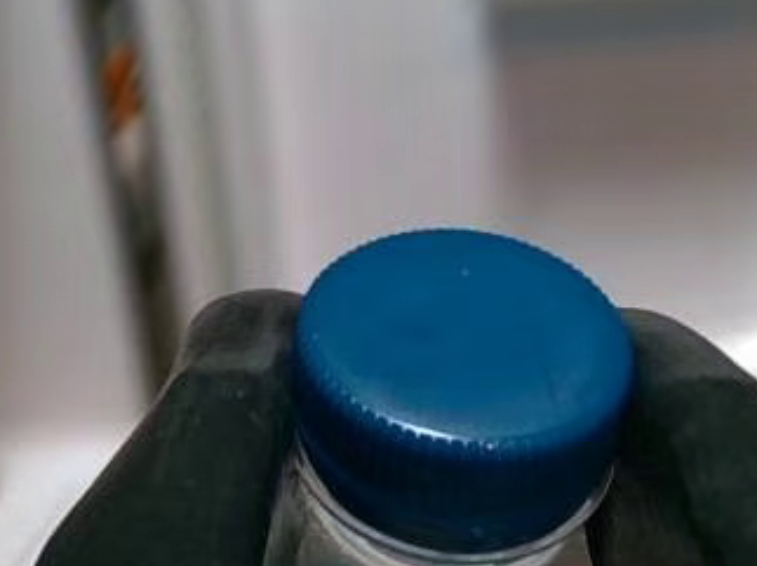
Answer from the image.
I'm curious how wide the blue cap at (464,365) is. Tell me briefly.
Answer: I'd put it at 0.026 m.
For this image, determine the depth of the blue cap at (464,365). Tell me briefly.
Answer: Somewhere near 0.075 m.
